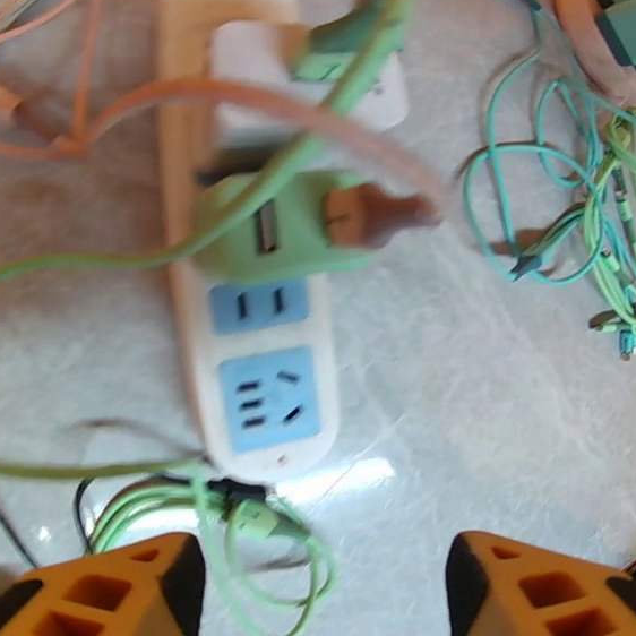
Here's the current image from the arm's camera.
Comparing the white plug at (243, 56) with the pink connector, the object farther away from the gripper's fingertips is the white plug.
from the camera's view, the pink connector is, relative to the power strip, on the right.
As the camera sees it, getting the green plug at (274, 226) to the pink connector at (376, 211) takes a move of 0.023m to the right, 0.001m up and 0.015m back.
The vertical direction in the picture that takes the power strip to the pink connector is up.
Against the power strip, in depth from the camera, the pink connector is closer.
